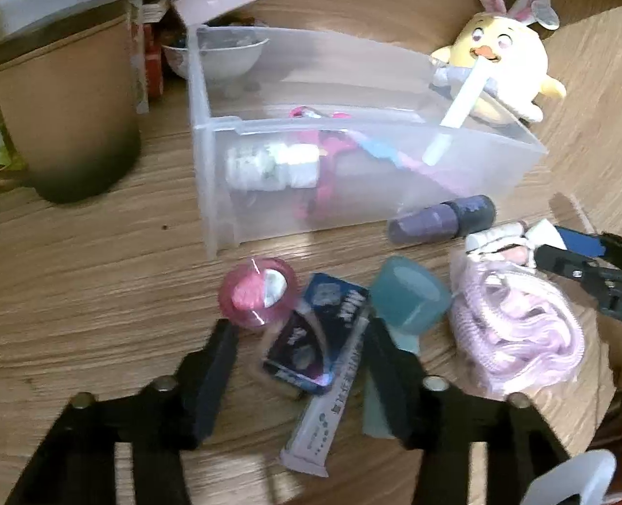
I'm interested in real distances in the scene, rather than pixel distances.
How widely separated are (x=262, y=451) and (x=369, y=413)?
0.046 metres

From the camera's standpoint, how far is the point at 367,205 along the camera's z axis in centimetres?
16.3

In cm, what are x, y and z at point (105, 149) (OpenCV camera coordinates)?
(-11.7, -5.9, 13.4)

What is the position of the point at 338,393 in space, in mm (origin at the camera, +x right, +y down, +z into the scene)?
(11, 54, 105)

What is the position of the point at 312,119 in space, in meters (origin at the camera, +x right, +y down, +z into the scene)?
(0.001, -0.049, 0.102)

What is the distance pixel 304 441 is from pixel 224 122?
11.3 centimetres

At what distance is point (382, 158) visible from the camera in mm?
130

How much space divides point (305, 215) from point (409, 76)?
0.226 metres

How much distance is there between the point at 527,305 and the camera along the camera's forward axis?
0.140 meters

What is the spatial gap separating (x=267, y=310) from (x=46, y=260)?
13.3 cm

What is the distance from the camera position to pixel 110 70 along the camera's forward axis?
0.107m

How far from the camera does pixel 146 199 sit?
0.158m

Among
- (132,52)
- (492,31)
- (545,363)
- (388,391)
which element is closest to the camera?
(388,391)

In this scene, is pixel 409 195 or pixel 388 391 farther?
pixel 409 195

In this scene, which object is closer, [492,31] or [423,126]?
[423,126]

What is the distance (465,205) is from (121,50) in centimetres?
22.7

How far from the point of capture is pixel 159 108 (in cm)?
21.8

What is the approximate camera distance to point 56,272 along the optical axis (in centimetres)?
11.8

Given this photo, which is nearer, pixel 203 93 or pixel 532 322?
pixel 203 93

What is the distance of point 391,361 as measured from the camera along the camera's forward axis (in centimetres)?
8.8

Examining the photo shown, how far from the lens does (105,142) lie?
13.2 cm

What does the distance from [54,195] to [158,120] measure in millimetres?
111

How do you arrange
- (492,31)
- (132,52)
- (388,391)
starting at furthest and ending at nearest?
1. (492,31)
2. (132,52)
3. (388,391)
